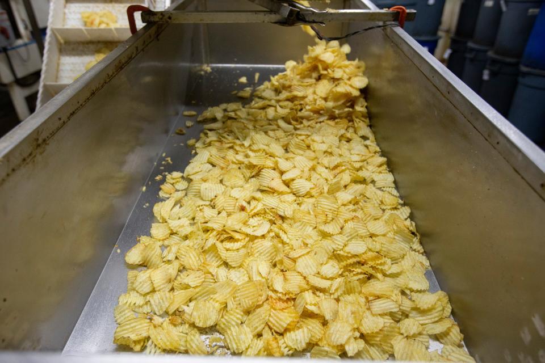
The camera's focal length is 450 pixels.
Give me a length estimate for the potato chip located at (427,314). (in cm) Answer: 5.3
How far does the camera sit from the pile of potato chips located at (99,19) (cm)? Answer: 130.8
What is the direct line distance between the potato chip located at (427,314) and the pile of potato chips located at (99,19) (cm)? Answer: 117.6
At what distance from the camera does the potato chip located at (427,314) appear (cm)? Answer: 71.9
